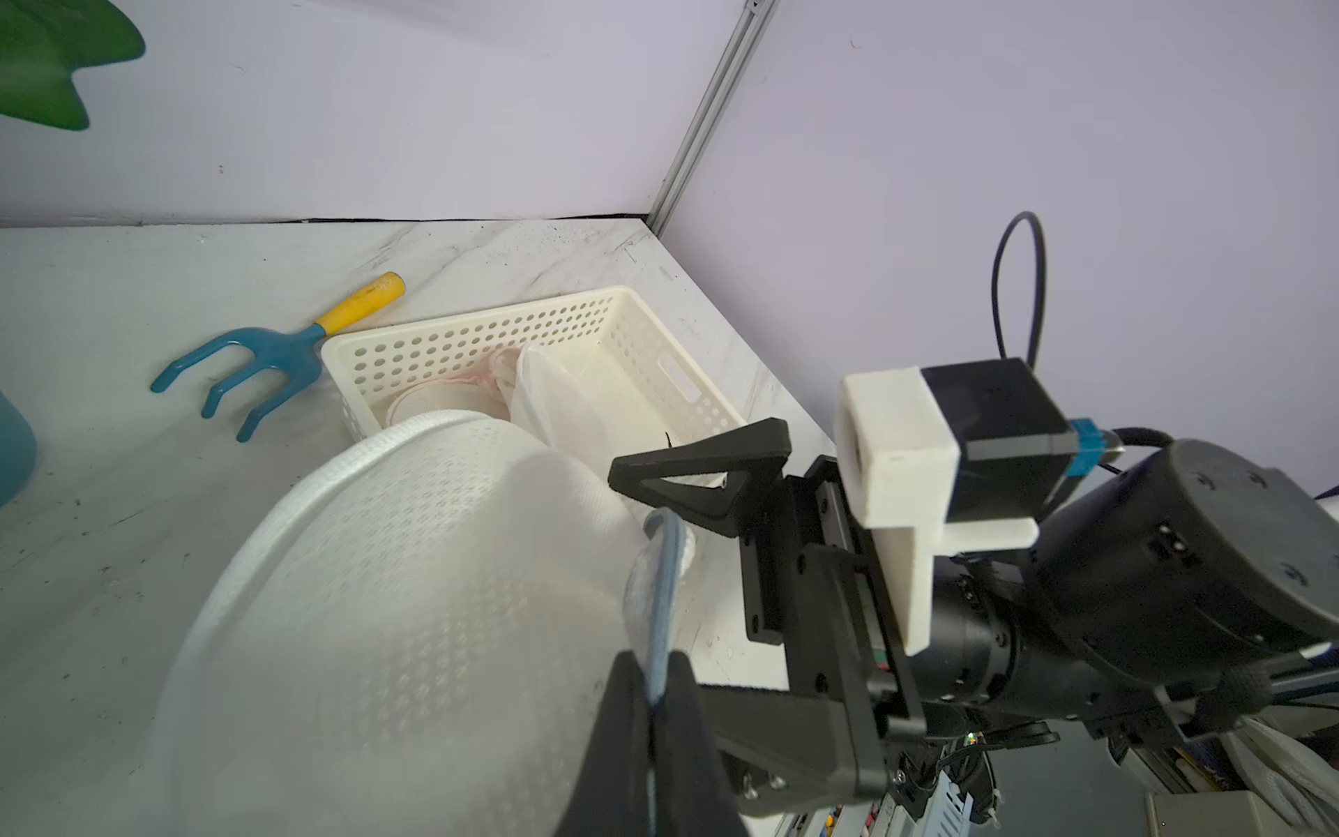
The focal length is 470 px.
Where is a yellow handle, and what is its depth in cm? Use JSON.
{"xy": [383, 291], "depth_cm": 47.7}
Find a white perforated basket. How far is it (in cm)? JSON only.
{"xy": [653, 396], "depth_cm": 59.2}
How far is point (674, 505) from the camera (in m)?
0.225
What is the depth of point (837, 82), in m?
0.664
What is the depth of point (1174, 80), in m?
0.466
